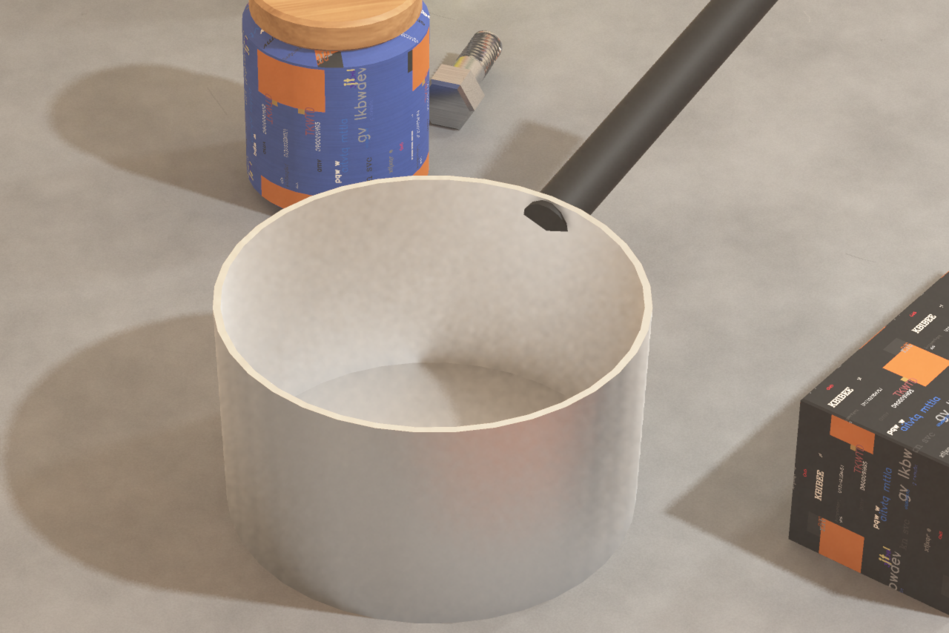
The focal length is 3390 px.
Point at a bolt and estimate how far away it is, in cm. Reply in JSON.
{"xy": [463, 81], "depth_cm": 156.8}
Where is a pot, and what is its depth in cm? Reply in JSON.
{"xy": [449, 350], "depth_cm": 142.4}
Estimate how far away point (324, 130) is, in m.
1.483
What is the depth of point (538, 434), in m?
1.255
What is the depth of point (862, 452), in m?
1.293
